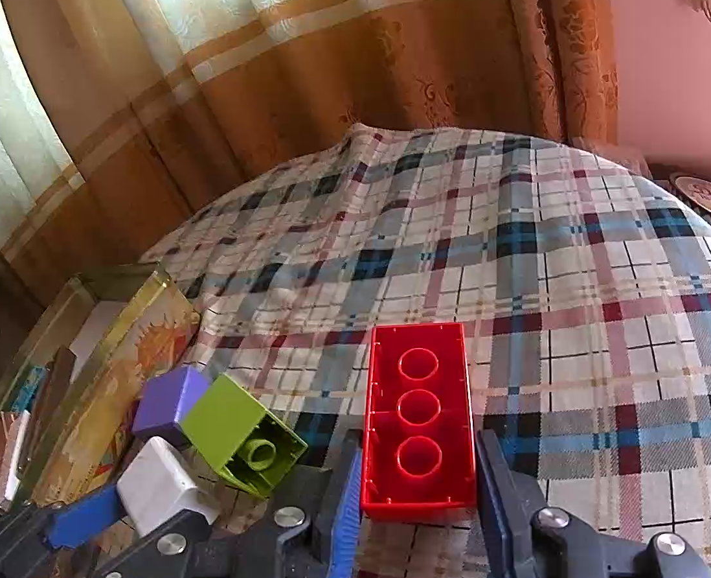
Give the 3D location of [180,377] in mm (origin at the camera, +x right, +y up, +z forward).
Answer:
(-96, -44, 197)

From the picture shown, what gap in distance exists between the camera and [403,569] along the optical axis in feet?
0.338

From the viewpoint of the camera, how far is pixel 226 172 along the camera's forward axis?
2.314 feet

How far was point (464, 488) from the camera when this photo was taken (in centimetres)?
9.5

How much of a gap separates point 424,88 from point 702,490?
22.96 inches

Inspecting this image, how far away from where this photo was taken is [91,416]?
0.605 feet

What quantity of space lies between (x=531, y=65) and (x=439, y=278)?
420mm

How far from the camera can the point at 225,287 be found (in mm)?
286

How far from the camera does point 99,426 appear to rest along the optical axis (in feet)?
0.618

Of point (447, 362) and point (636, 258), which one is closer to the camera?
point (447, 362)

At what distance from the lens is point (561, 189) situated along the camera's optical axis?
19.9 cm

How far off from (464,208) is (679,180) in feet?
1.889

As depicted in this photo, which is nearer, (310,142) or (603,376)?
(603,376)

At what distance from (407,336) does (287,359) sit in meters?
0.088

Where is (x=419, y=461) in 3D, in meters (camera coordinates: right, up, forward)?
(0.017, -0.049, 0.104)

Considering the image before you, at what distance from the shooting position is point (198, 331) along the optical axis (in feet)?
0.849

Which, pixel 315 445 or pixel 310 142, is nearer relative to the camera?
pixel 315 445

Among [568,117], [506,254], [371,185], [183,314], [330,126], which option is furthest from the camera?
[330,126]

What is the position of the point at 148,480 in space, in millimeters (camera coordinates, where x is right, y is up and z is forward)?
(-92, -76, 139)

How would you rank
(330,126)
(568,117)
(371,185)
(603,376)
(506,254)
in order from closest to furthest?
1. (603,376)
2. (506,254)
3. (371,185)
4. (568,117)
5. (330,126)

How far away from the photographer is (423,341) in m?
0.130

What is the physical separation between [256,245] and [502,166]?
0.633 feet

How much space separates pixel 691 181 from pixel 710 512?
697mm
